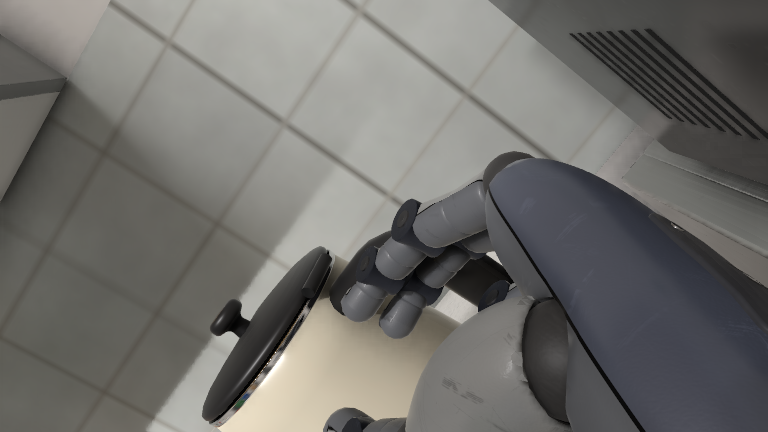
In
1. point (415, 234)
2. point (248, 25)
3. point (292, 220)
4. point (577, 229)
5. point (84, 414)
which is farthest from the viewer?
point (84, 414)

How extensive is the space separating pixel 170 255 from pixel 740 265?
64.4 centimetres

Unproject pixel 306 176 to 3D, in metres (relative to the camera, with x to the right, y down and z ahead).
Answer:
(-0.093, -0.047, 0.631)

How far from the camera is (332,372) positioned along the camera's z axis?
10.33 inches

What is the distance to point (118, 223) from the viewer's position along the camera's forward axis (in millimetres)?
640

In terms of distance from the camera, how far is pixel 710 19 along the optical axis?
0.760ft

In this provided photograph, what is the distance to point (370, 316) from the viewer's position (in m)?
0.20

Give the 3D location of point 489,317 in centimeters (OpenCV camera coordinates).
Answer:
(2.0, 2.0, 10.2)

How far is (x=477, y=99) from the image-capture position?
0.61m

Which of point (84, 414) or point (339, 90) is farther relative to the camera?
point (84, 414)

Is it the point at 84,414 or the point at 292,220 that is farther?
the point at 84,414

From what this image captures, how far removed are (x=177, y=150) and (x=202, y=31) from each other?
0.14m

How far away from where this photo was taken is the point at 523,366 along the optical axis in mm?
95

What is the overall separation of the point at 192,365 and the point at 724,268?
715mm

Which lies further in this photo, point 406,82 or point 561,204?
point 406,82

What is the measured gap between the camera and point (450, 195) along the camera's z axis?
156mm

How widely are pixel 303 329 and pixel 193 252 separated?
1.434 ft

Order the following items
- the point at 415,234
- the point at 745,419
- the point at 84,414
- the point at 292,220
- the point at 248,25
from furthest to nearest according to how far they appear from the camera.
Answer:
the point at 84,414, the point at 292,220, the point at 248,25, the point at 415,234, the point at 745,419

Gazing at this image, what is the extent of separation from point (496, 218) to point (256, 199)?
545 millimetres

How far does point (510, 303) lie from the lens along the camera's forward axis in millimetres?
103

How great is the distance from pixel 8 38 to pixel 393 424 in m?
0.65

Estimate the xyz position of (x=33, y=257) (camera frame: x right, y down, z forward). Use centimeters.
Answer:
(-43.1, 5.1, 65.0)

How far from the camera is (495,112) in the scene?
61.6cm
